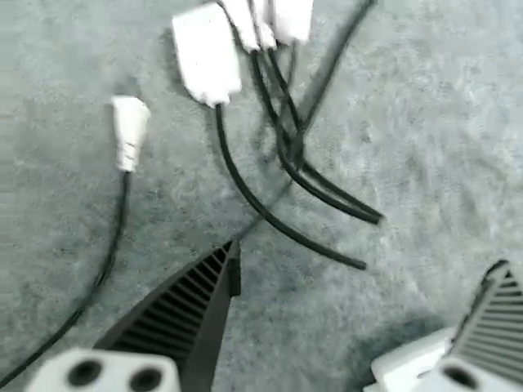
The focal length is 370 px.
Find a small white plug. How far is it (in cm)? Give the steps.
Position in the image: (129, 131)
Endpoints: (129, 95), (137, 164)
Size in pixels = √((137 - 129)² + (164 - 95)²) = 69 px
Physical size ≈ 3.6 cm
Depth = focal length · physical size / size in pixels = 370 · 3.6 / 69 = 19.3 cm
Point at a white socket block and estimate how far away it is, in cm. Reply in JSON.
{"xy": [206, 53], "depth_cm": 19.9}
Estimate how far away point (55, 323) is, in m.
0.187
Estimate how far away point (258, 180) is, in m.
0.197
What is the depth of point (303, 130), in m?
0.190
